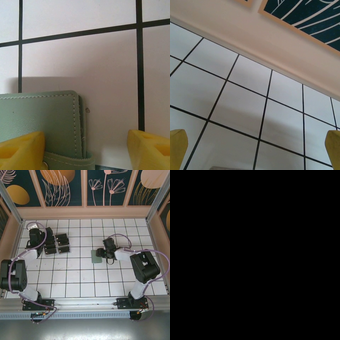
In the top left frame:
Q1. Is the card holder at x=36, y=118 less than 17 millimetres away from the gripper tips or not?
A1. no

